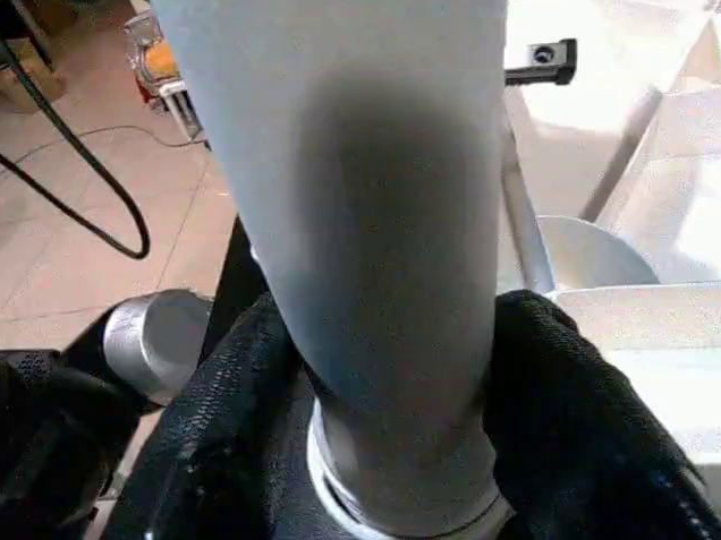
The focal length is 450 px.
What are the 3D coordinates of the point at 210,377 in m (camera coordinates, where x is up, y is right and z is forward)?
(-0.018, -0.025, 0.073)

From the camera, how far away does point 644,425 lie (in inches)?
2.48

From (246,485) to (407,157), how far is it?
0.053 metres

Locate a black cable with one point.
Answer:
(112,181)

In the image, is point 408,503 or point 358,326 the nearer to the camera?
point 358,326

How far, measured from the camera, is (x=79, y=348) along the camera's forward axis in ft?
1.143

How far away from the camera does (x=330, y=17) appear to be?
0.153 ft

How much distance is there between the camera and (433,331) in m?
0.073

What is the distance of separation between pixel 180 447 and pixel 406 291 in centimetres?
3.9

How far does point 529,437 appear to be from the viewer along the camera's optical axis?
7.6cm

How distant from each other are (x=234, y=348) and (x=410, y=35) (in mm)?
58

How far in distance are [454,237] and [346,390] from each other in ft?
0.124

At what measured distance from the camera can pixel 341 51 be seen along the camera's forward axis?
0.049 metres

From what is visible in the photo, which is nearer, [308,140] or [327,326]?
[308,140]

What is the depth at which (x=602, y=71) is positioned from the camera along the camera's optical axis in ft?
1.041

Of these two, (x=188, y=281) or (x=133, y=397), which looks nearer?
(x=133, y=397)

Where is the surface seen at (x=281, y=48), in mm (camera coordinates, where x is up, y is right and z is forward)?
(24, -9, 49)

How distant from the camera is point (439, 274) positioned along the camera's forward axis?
0.220ft
